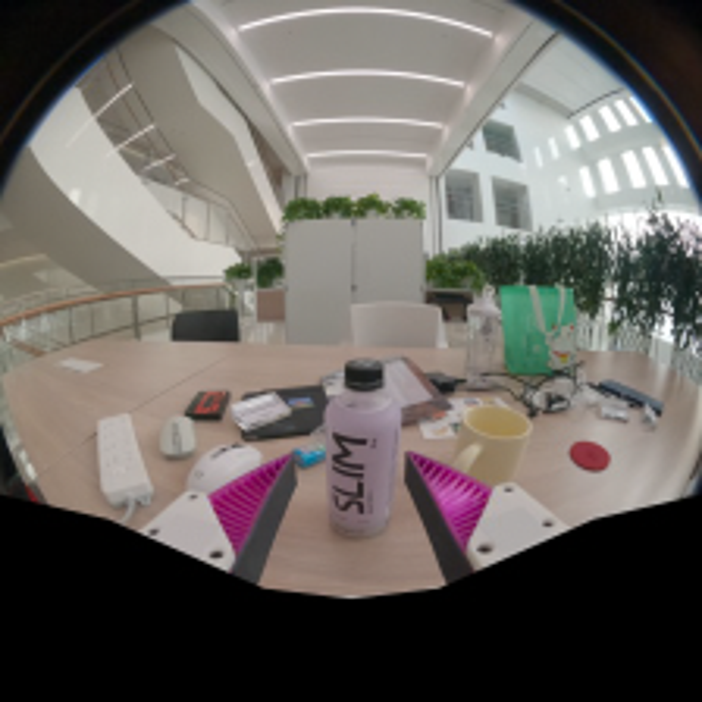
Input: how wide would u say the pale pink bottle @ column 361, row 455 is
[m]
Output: 0.058 m
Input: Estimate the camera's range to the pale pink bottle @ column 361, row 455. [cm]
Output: 19.9 cm
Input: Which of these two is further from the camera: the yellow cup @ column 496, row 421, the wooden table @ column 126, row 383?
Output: The wooden table
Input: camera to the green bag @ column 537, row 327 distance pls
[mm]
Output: 644 mm
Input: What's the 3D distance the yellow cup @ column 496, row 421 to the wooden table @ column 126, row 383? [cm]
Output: 87.8 cm
